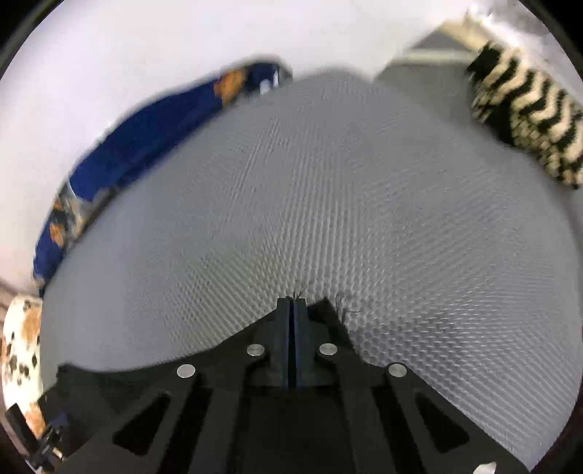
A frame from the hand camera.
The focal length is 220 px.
Can you tell me which is farther away, the point at (404, 124) or the point at (132, 108)?
=> the point at (132, 108)
Point to a grey mattress, then give the depth in centimetres.
=> (328, 182), 17.5cm
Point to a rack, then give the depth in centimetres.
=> not in this picture
